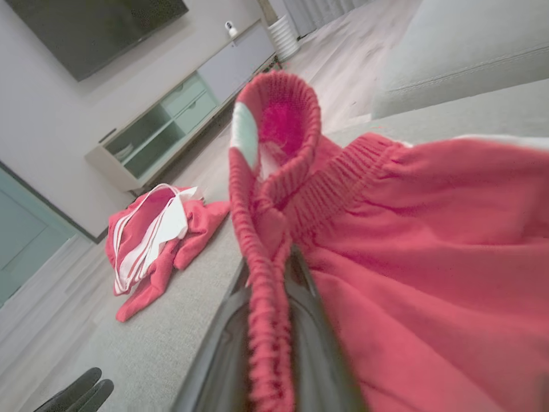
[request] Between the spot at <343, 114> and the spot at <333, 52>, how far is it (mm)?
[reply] About 1284 millimeters.
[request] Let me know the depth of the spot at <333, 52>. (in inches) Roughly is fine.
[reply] About 93 inches.
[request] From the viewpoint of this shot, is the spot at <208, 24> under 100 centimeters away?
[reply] Nope.
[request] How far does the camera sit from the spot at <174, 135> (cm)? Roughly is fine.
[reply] About 226 centimeters.
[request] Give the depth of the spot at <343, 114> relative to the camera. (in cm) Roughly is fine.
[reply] About 137 centimeters.
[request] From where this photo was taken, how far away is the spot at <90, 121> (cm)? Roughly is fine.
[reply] About 205 centimeters.
